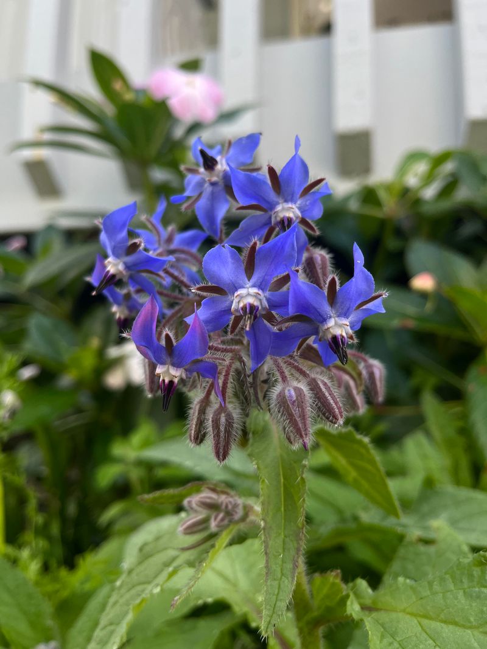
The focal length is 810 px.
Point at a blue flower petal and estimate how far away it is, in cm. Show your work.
Pixel: (353, 288)
Opposite edges: (343, 317), (361, 250)
Size in the image = √((361 - 343)² + (317 - 250)²) = 69 px
Actual size ≈ 1.4 cm
Distance from the camera = focal length · actual size / size in the image = 810 · 1.4 / 69 = 16.4 cm
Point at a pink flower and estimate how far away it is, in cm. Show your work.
Pixel: (187, 94)
Opposite edges: (151, 78), (219, 107)
Size in the image = √((219 - 151)² + (107 - 78)²) = 74 px
Actual size ≈ 4.4 cm
Distance from the camera = focal length · actual size / size in the image = 810 · 4.4 / 74 = 48.2 cm
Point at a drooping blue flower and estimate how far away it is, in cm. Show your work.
Pixel: (248, 291)
Opposite edges: (252, 370), (292, 228)
Size in the image = √((292 - 252)² + (370 - 228)²) = 148 px
Actual size ≈ 3.0 cm
Distance from the camera = focal length · actual size / size in the image = 810 · 3.0 / 148 = 16.4 cm
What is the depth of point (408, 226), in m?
0.479
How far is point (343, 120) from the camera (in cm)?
54.6
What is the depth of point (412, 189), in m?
0.474
